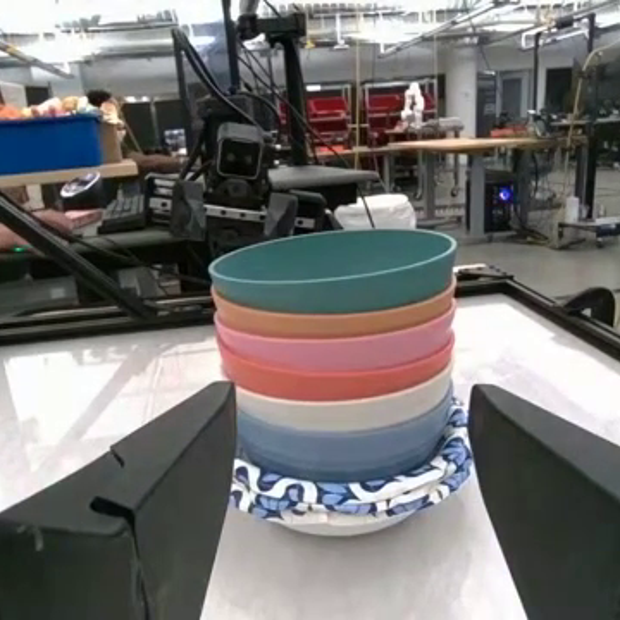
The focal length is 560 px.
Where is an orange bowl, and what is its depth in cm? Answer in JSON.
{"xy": [276, 381], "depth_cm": 29.2}
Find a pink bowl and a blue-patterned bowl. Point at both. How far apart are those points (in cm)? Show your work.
Pink bowl: pixel (386, 350), depth ~ 28.3 cm
Blue-patterned bowl: pixel (324, 508), depth ~ 30.2 cm
Difference in the image plane ~ 9.2 cm
Depth difference = 30.2 - 28.3 = 1.9 cm
Distance = sqrt(difference in the image plane**2 + depth difference**2) = sqrt(9.2**2 + 1.9**2) = 9.4 cm
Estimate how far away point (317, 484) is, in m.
0.310
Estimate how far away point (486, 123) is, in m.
4.755
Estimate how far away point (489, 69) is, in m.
4.673
